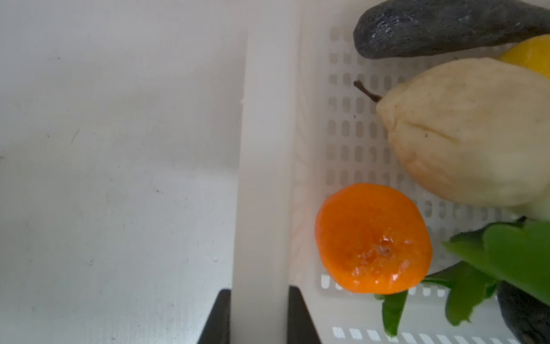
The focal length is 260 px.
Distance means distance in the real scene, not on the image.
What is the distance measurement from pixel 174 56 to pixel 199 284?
166mm

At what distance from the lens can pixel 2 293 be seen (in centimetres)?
19.3

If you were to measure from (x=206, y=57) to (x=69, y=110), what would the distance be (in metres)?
0.117

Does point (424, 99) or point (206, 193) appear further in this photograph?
point (206, 193)

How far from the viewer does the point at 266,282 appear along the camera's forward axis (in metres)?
0.076

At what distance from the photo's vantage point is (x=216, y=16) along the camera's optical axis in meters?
0.201

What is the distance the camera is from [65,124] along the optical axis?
197mm

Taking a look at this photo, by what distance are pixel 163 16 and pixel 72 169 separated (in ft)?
0.442

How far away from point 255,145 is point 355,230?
94 millimetres

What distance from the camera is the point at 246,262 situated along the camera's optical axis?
0.077 meters

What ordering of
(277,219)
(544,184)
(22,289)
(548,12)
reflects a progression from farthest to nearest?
1. (22,289)
2. (548,12)
3. (544,184)
4. (277,219)

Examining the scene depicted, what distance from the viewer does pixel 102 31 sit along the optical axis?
7.83 inches

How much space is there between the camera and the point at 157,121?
0.650ft

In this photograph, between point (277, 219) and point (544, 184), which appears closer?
point (277, 219)

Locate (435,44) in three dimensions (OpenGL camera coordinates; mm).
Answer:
(92, 70, -155)

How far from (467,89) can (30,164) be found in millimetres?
294

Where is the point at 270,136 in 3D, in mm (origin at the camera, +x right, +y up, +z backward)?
(-2, 10, -79)

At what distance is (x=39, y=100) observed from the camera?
0.645 feet

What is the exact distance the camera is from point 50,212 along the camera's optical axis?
0.195 meters

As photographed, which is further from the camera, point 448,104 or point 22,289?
point 22,289

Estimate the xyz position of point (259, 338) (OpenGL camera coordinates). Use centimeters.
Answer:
(-0.5, -4.2, -7.4)

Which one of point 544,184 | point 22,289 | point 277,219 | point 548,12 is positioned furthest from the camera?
point 22,289

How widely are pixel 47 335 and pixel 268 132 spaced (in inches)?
9.38
